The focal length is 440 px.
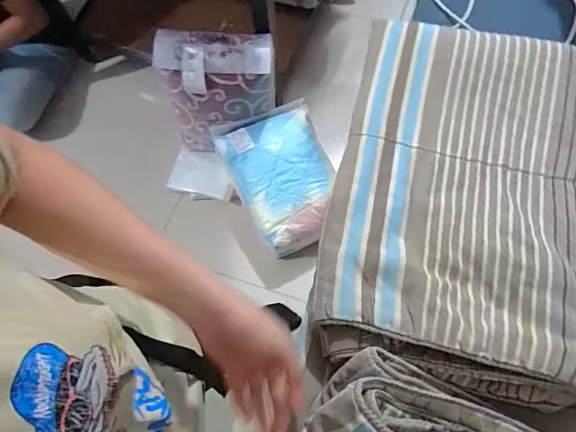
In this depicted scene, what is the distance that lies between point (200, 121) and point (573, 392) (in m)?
1.20

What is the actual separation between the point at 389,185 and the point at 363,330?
0.633 ft

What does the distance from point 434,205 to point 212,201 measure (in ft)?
3.57

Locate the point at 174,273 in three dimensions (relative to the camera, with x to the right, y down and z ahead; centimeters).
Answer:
(-10.0, 5.3, 39.8)

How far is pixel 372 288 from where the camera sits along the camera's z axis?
475 mm

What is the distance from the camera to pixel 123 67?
1785 mm

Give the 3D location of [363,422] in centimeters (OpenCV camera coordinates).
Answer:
(7.0, 19.0, 39.0)

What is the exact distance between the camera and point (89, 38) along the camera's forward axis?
172.3cm

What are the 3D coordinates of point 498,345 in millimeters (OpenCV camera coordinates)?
(223, 138, 444)

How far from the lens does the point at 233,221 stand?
152.5 cm

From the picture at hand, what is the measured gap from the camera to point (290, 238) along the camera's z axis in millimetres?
1330

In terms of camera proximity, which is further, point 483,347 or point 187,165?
point 187,165

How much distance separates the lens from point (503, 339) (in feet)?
1.47

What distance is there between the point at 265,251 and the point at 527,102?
3.374ft

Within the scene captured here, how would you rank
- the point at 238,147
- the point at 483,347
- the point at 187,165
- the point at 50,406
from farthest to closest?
the point at 187,165 → the point at 238,147 → the point at 483,347 → the point at 50,406

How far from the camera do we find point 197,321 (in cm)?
41.6

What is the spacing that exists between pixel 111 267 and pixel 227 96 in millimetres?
991

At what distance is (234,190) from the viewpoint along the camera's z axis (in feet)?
4.99

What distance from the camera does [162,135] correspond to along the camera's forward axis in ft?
6.49

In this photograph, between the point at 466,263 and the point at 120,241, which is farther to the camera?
the point at 466,263

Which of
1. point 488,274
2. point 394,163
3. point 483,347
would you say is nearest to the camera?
point 483,347

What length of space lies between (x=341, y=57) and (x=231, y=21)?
452 millimetres
